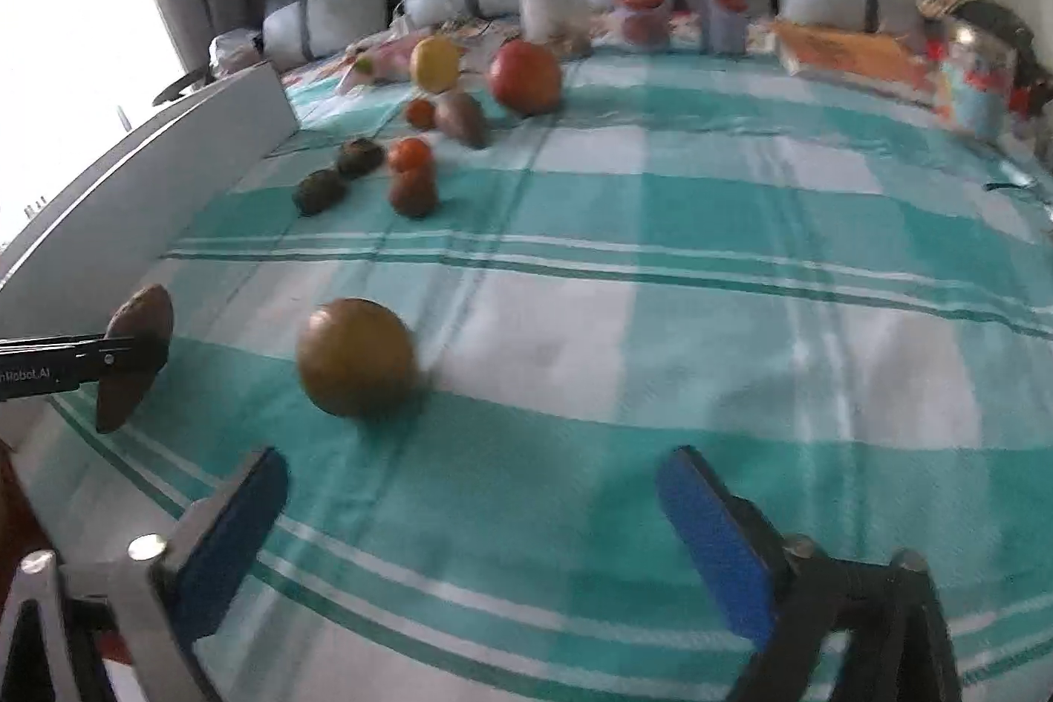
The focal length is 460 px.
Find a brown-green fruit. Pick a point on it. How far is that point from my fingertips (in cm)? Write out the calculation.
Where the fingertips would meet: pixel (474, 444), depth ≈ 12.9 cm
Brown-green fruit: pixel (354, 353), depth ≈ 15.8 cm
Forward = object depth − fingertip depth = 15.8 − 12.9 = 2.9 cm
Right of the fingertips ≈ -4.2 cm
Down from the fingertips ≈ -2.4 cm
Distance = √(forward² + right² + down²) = √(2.9² + (-4.2)² + (-2.4)²) = 5.6 cm
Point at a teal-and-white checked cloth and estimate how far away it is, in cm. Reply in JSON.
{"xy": [746, 262], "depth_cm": 19.3}
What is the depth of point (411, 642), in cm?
11.7
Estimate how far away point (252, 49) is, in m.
1.339
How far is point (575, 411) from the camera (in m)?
0.164
